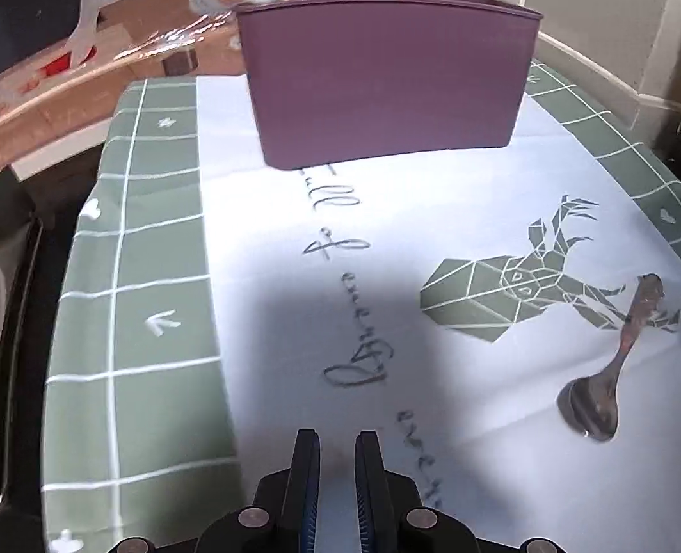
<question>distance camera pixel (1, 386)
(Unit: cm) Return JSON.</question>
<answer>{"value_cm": 14}</answer>
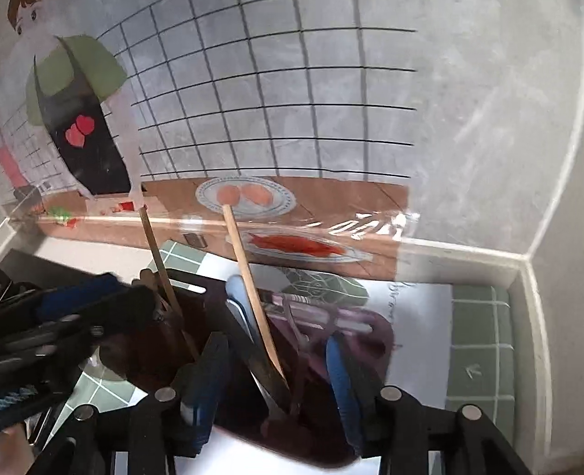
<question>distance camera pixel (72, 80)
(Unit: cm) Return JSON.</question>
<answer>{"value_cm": 23}</answer>
